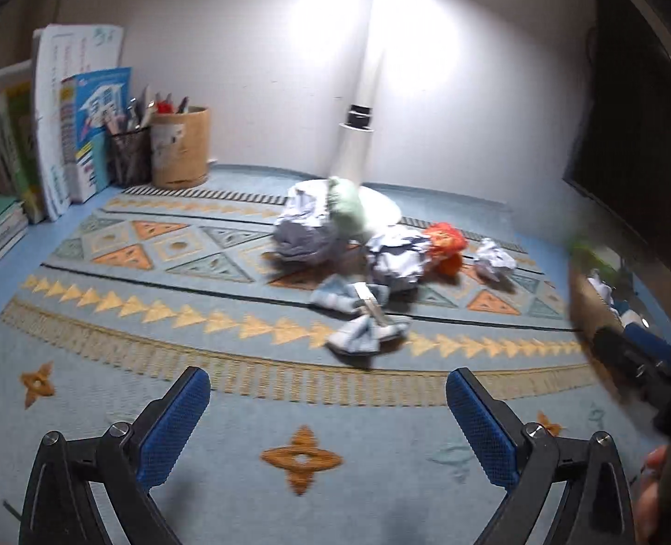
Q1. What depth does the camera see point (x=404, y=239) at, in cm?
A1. 24.3

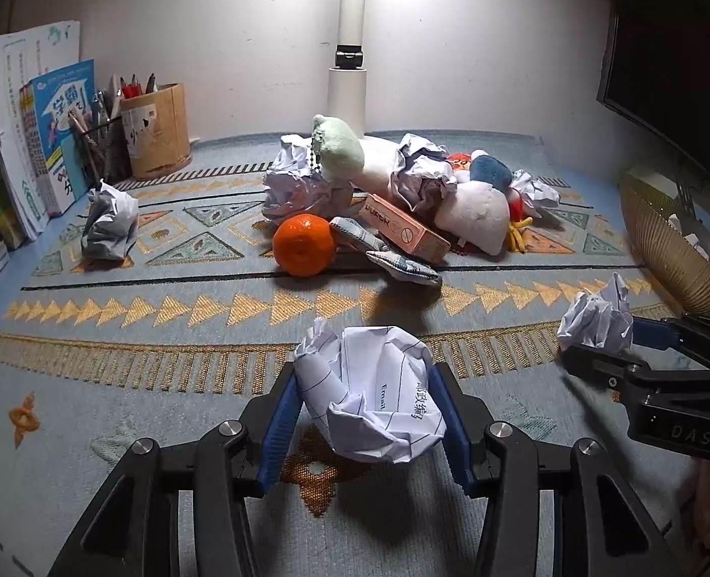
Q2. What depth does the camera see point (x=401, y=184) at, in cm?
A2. 21.6

